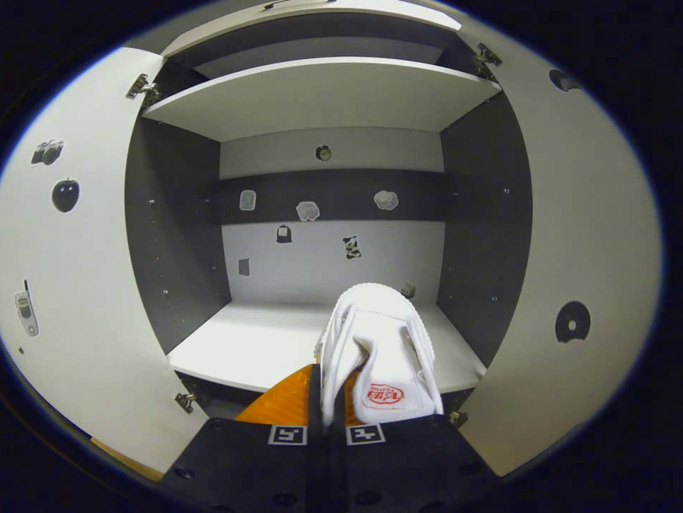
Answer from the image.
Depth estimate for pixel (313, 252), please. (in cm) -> 48 cm
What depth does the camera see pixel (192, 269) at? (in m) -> 0.35 m
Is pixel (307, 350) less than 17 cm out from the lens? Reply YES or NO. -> NO
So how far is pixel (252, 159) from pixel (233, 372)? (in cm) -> 47 cm
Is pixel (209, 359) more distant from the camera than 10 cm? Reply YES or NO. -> YES
